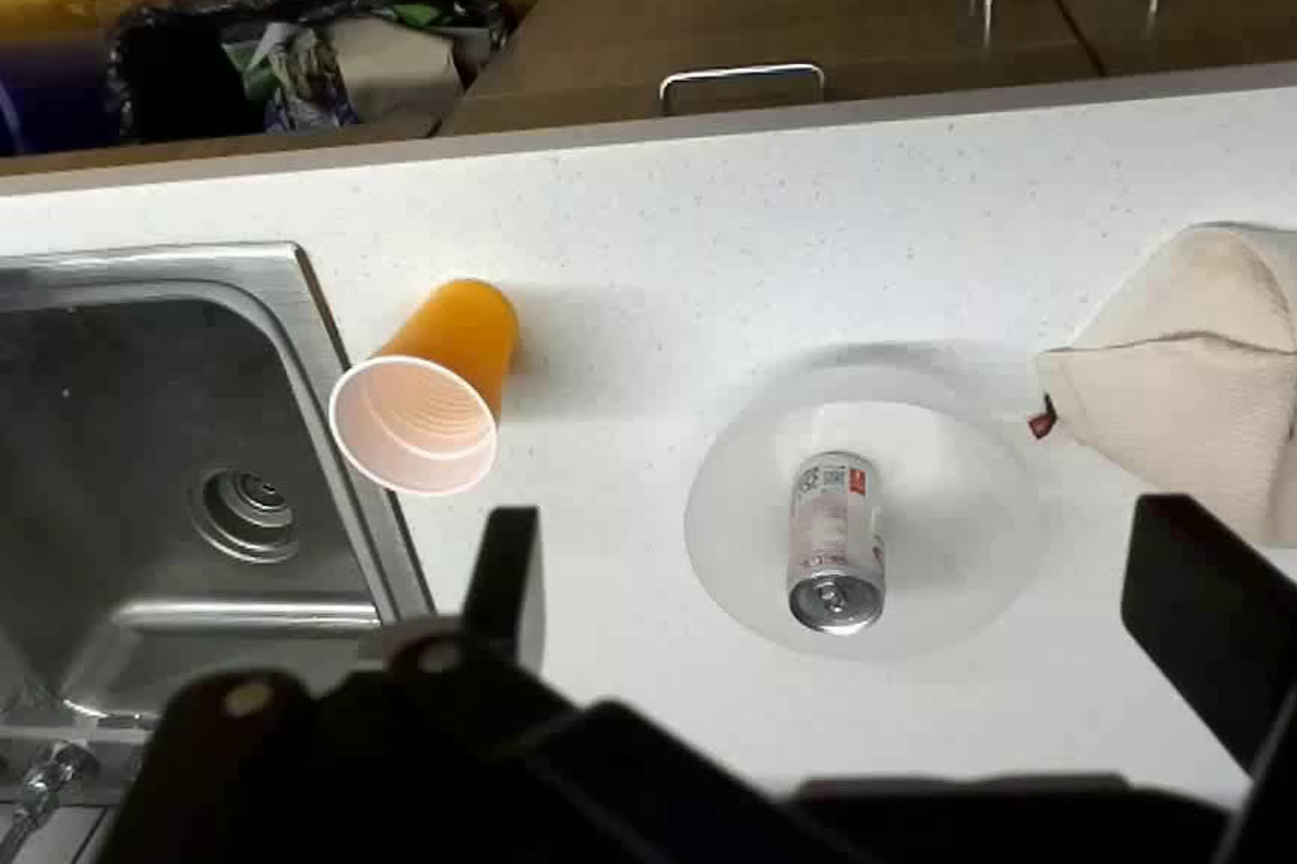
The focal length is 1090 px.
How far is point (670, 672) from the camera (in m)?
0.84
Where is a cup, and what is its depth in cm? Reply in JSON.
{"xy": [418, 399], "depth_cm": 62.2}
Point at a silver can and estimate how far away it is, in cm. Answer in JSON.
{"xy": [836, 555], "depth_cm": 61.8}
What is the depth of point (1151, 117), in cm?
54.8
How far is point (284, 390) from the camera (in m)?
0.79
